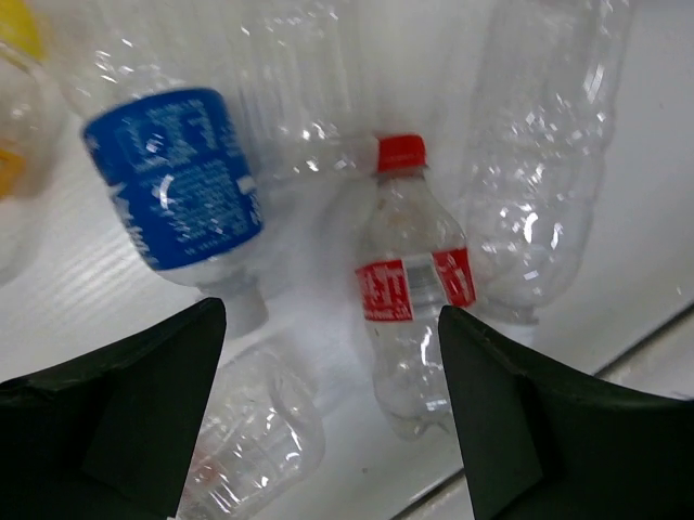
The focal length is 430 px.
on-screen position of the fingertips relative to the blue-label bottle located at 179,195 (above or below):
below
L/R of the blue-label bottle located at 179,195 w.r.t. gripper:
left
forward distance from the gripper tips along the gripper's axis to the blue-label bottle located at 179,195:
0.05 metres
